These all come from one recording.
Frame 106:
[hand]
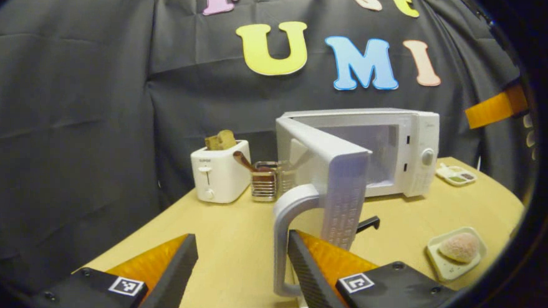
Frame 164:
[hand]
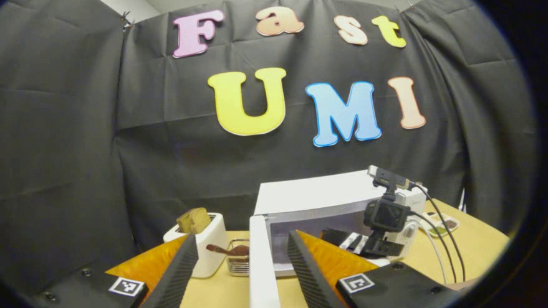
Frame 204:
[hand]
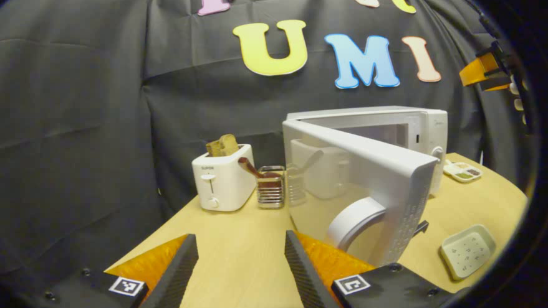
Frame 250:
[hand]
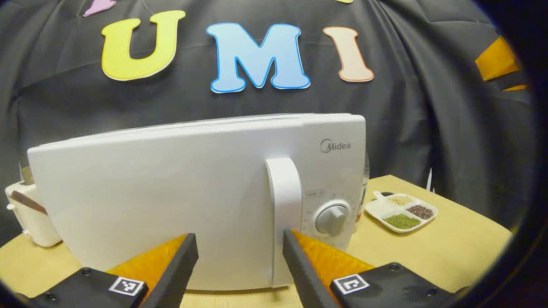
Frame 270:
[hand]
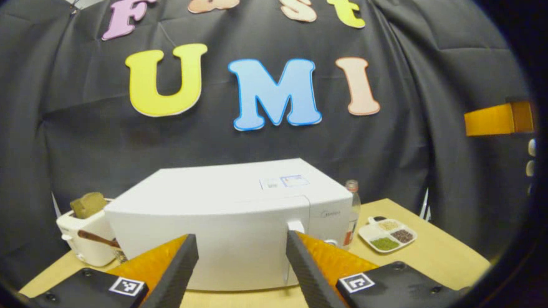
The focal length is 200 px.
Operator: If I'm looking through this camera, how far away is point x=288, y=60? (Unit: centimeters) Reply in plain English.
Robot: Its depth is about 77cm.
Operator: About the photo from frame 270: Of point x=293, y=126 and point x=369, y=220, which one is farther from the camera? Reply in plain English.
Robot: It would be point x=293, y=126.
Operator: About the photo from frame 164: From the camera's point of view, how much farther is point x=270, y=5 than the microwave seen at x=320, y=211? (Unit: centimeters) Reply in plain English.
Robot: Around 47cm, I think.
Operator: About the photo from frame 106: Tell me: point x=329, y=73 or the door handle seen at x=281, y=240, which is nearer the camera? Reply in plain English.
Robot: Closer: the door handle seen at x=281, y=240
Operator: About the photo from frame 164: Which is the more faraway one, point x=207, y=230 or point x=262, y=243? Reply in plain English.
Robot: Point x=207, y=230 is more distant.
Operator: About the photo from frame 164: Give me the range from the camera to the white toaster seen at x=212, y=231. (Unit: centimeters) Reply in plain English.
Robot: About 52cm.
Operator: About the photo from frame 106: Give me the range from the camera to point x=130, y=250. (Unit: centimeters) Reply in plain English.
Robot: I'd estimate 30cm.
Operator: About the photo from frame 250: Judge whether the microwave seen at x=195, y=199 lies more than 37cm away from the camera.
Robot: No.
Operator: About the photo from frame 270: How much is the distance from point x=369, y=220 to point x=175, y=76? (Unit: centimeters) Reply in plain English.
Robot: The distance is about 97cm.
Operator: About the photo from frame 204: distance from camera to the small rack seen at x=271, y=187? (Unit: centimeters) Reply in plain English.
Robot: Approximately 55cm.
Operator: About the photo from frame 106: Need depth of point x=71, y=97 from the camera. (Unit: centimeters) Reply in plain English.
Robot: Estimated at 41cm.
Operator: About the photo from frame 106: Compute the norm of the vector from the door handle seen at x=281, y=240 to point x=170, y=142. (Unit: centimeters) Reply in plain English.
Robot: My estimate is 89cm.
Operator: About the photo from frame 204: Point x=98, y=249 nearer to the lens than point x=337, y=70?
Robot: Yes.
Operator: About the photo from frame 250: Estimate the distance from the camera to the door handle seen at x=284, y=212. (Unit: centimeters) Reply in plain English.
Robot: 15cm or so.
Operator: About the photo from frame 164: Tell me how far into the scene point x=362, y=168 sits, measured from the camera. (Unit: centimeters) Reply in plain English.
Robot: Roughly 88cm.
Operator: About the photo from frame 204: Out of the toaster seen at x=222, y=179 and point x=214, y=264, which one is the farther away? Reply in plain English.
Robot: The farther one is the toaster seen at x=222, y=179.
